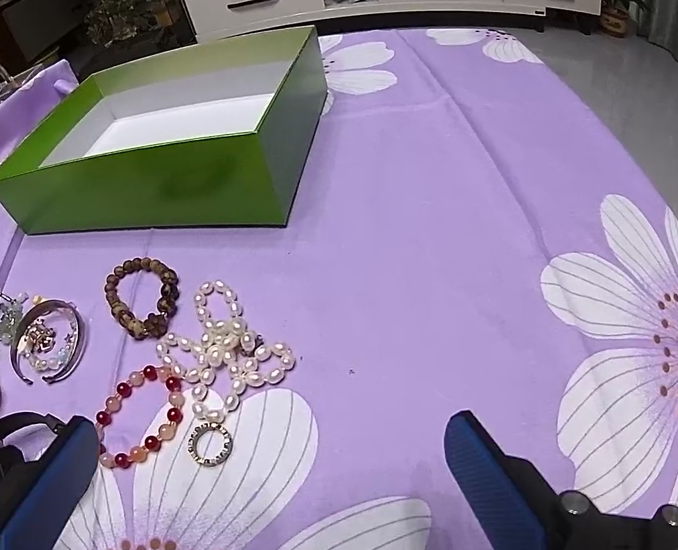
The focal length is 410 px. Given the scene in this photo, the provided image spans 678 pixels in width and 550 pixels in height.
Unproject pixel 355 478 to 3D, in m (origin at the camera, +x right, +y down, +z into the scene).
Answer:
(0.010, 0.090, 0.169)

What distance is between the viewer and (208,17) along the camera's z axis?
1512 millimetres

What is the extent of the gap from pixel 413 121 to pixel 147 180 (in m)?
0.22

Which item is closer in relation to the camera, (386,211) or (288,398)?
(288,398)

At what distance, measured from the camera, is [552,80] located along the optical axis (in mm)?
385

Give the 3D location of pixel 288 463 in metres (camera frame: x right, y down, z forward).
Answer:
(-0.021, 0.087, 0.176)

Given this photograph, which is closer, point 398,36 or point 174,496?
point 174,496

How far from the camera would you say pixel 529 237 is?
0.25m

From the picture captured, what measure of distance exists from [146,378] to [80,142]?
326 millimetres

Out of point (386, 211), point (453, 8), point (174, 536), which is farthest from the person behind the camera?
point (453, 8)

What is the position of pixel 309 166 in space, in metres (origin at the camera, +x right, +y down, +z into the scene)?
(-0.021, -0.084, 0.312)

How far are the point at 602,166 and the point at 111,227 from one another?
16.05 inches

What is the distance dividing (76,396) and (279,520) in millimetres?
145

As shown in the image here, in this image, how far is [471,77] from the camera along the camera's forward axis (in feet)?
1.28

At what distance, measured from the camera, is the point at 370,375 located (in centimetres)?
20.1

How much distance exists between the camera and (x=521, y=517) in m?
0.07

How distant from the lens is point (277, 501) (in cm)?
16.4

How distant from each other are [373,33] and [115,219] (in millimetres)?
429

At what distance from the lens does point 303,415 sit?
0.19 m

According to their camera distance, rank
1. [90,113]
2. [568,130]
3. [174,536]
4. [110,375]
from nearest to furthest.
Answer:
[174,536], [110,375], [568,130], [90,113]

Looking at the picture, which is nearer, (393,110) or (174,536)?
(174,536)

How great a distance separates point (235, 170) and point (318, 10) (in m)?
1.72

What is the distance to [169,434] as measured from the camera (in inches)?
7.25
